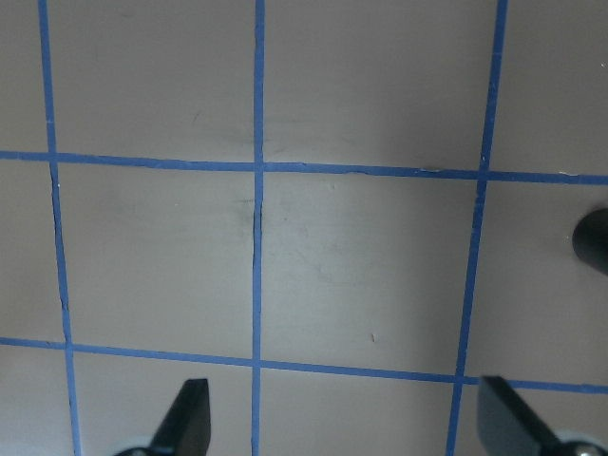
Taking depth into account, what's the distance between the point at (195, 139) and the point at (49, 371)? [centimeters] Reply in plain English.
The vector from the point at (195, 139) to the point at (49, 371) has a length of 35.9 centimetres.
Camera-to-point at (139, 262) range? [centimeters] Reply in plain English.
The camera sees the point at (139, 262) at a depth of 52.0 centimetres.
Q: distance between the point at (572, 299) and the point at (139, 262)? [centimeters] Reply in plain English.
The point at (572, 299) and the point at (139, 262) are 49.3 centimetres apart.
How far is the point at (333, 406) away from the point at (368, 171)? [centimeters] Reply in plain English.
A string stretched from the point at (333, 406) to the point at (368, 171) would measure 28.7 centimetres.
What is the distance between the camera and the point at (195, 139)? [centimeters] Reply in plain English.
From the lens, the point at (195, 139) is about 48.5 centimetres away.
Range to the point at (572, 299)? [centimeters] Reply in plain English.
The point at (572, 299) appears at a camera distance of 48.2 centimetres.
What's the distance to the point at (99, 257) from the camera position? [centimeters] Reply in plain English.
The point at (99, 257) lies at roughly 52.4 centimetres from the camera.
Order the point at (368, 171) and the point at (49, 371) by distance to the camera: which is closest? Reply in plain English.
The nearer to the camera, of the point at (368, 171) and the point at (49, 371), is the point at (368, 171).
